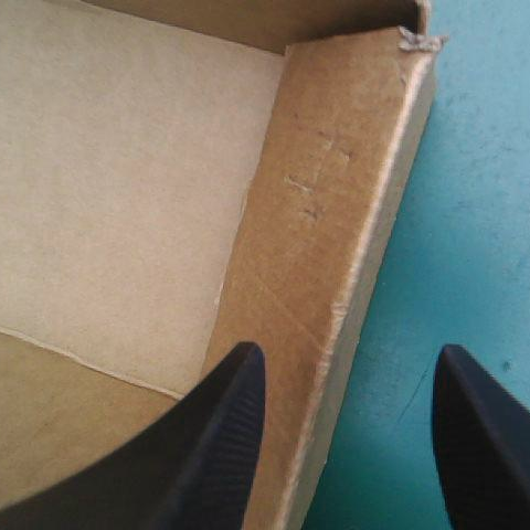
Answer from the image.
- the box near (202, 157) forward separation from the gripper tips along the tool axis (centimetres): 16.3
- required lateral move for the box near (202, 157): left
